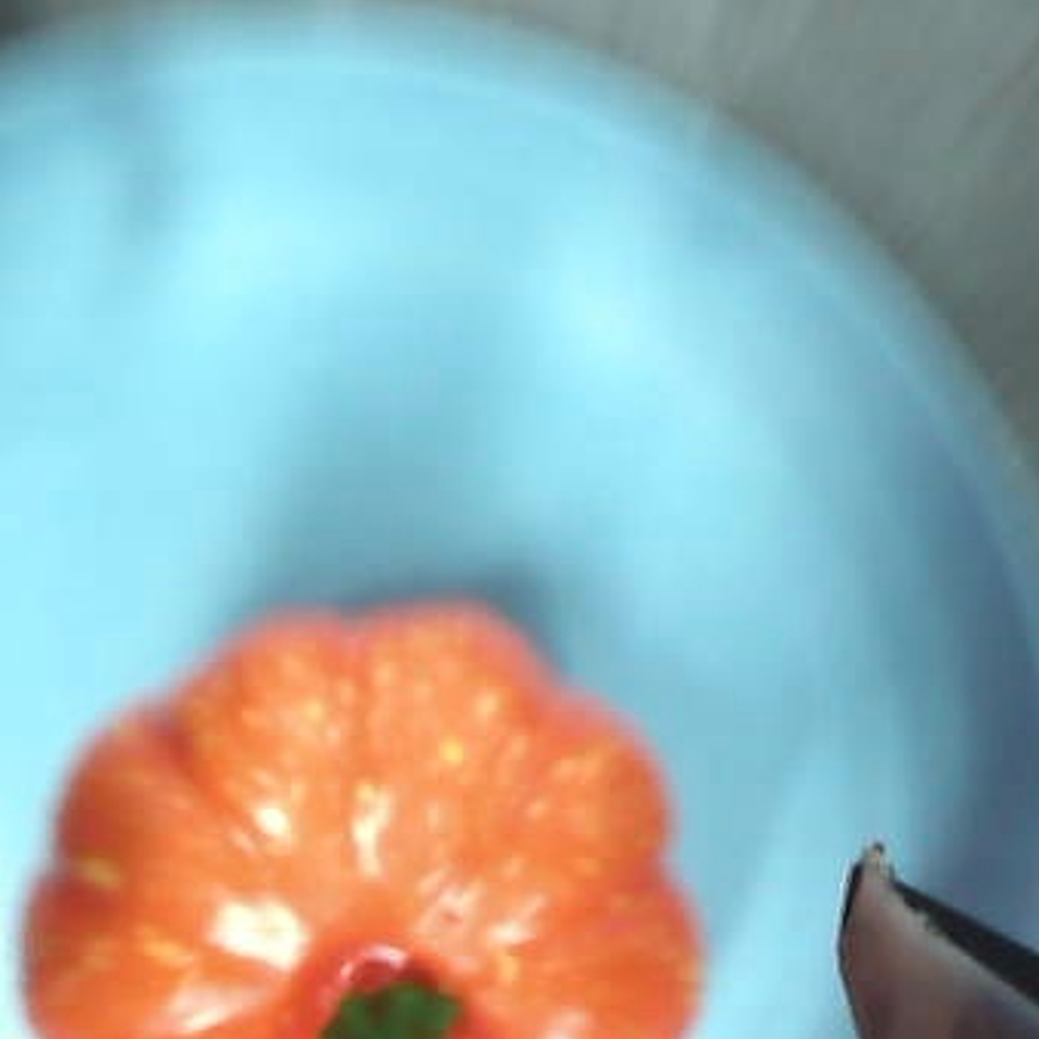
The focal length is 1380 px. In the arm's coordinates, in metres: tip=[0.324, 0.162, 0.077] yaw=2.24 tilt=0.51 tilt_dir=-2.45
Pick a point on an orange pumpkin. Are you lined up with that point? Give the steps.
Orange pumpkin: at (369, 948)
Spot straight below the gripper: (364, 896)
Offset right in the image: about 0.000 m
Offset up in the image: about -0.005 m
Image right, in the arm's axes = (cos(yaw), sin(yaw)) = (cos(2.24), sin(2.24)) = (-0.620, 0.784)
Image up, in the arm's axes = (-sin(yaw), cos(yaw)) = (-0.784, -0.620)
Move = offset right * image right + offset up * image up = 0.000 * (-0.620, 0.784) + (-0.005) * (-0.784, -0.620) = (0.004, 0.003) m
Goal = tip + move = (0.324, 0.162) + (0.004, 0.003) = (0.328, 0.165) m
Length of the move = sqrt(0.004^2 + 0.003^2) = 0.005 m
Lined up (within 0.02 m)? 0.005 < 0.02, so yes
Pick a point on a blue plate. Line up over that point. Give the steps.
Blue plate: at (280, 301)
Spot straight below the gripper: (364, 896)
Offset right in the image: about -0.014 m
Offset up in the image: about 0.082 m
Image right, in the arm's axes = (cos(yaw), sin(yaw)) = (cos(2.24), sin(2.24)) = (-0.620, 0.784)
Image up, in the arm's axes = (-sin(yaw), cos(yaw)) = (-0.784, -0.620)
Move = offset right * image right + offset up * image up = -0.014 * (-0.620, 0.784) + 0.082 * (-0.784, -0.620) = (-0.056, -0.062) m
Goal = tip + move = (0.324, 0.162) + (-0.056, -0.062) = (0.268, 0.100) m
Length of the move = sqrt((-0.056)^2 + (-0.062)^2) = 0.084 m
Lined up already (within 0.02 m)? 0.084 >= 0.02, so no
